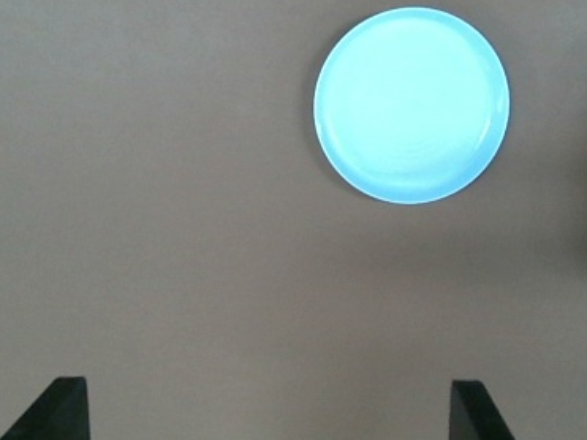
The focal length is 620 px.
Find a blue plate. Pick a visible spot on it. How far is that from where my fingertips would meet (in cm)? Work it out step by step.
Where the fingertips would meet: pixel (268, 414), depth ~ 16.4 cm
Blue plate: pixel (413, 89), depth ~ 59.5 cm
Forward = object depth - fingertip depth = 59.5 - 16.4 = 43.1 cm
Right of the fingertips ~ 11.4 cm
Down from the fingertips ~ -15.2 cm
Straight-line distance = sqrt(forward**2 + right**2 + down**2) = sqrt(43.1**2 + 11.4**2 + (-15.2)**2) = 47.1 cm
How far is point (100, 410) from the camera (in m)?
0.653
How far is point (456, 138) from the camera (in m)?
0.601
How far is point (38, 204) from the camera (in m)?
0.617
